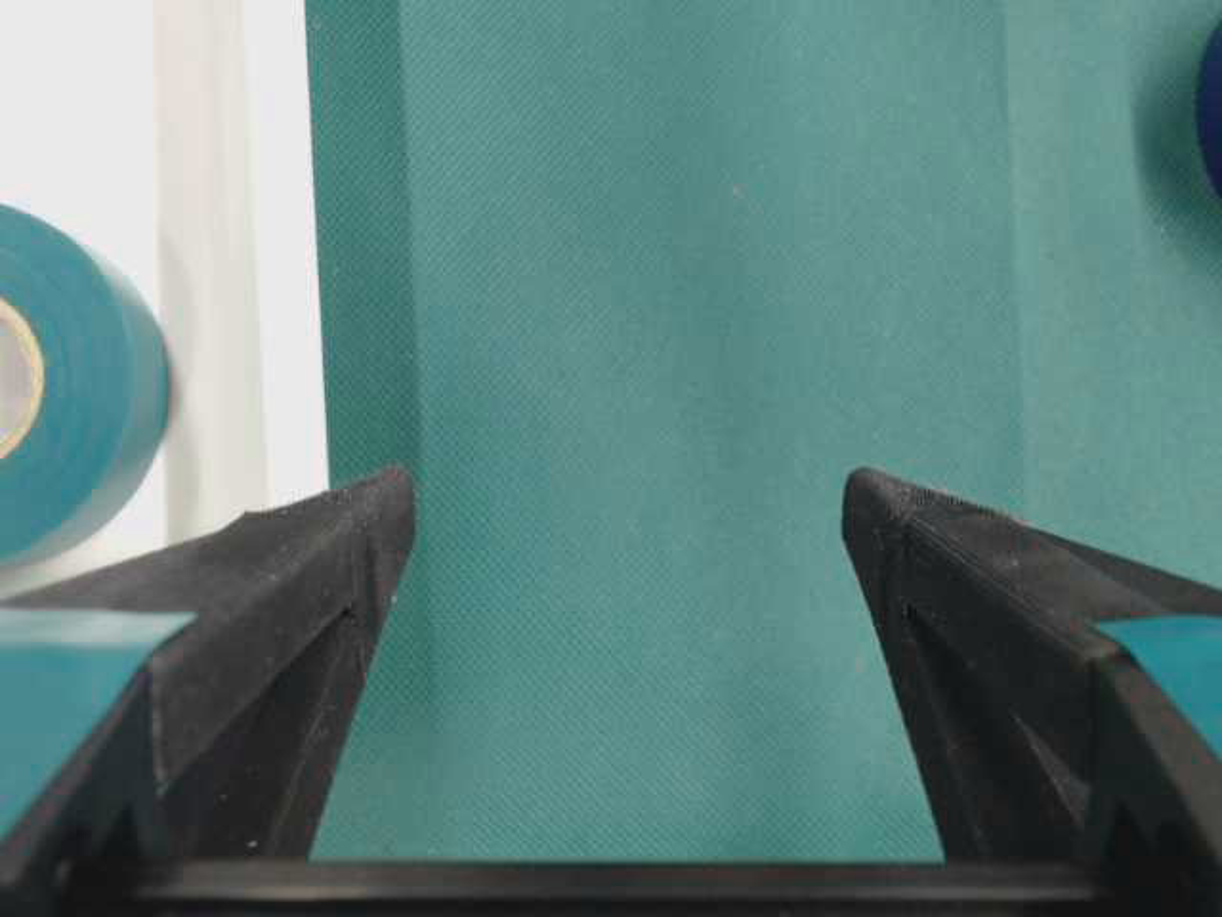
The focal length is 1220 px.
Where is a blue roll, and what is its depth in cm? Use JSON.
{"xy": [83, 352], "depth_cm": 22.4}
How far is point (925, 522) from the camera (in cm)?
13.5
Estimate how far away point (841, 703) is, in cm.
23.8
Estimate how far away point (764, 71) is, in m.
0.250
